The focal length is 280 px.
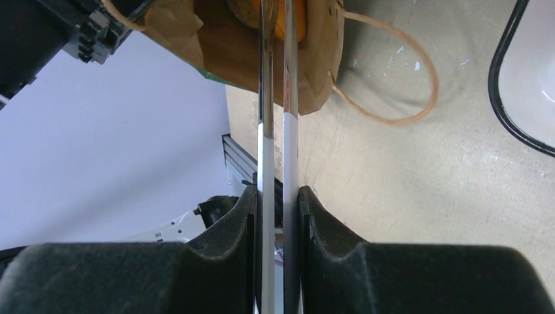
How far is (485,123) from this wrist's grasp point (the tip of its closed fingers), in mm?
154

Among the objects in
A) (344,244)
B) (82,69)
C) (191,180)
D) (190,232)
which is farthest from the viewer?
(191,180)

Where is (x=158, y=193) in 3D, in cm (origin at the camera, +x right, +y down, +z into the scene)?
(-31.7, 8.4, 71.5)

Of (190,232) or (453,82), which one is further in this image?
(190,232)

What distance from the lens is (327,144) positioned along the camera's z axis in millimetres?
361

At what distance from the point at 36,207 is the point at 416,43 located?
74.8 centimetres

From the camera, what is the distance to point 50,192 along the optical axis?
589 mm

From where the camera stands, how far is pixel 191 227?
1.416 feet

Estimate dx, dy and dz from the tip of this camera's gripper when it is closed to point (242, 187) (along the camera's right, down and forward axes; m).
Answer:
(-0.098, 0.050, 0.551)

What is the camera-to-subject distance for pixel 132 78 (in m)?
0.585

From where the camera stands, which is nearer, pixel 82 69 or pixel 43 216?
pixel 82 69

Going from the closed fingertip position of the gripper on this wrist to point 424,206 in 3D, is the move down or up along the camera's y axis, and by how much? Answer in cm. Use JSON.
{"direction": "down", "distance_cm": 2.6}

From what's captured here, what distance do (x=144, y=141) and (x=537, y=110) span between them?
0.675 m

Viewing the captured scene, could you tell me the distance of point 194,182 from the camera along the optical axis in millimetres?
757

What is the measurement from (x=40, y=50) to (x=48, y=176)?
1.743 ft

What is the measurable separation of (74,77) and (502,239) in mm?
684

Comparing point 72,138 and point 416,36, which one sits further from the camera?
point 72,138

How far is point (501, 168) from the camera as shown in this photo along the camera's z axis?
192 millimetres

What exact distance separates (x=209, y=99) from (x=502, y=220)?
623 mm

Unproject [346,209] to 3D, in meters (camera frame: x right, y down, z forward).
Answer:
(0.081, 0.061, 0.360)

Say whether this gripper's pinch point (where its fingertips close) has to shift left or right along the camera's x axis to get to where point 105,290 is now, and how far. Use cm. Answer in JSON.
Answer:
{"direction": "left", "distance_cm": 1.8}

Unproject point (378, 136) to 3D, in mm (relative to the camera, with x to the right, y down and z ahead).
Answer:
(96, -24, 283)

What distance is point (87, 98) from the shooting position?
557 mm

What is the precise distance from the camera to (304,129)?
40.2cm

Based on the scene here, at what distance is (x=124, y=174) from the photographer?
2.141 ft

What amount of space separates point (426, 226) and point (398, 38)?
16.9cm

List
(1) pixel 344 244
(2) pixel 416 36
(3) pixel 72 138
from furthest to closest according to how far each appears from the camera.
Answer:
(3) pixel 72 138 > (2) pixel 416 36 > (1) pixel 344 244
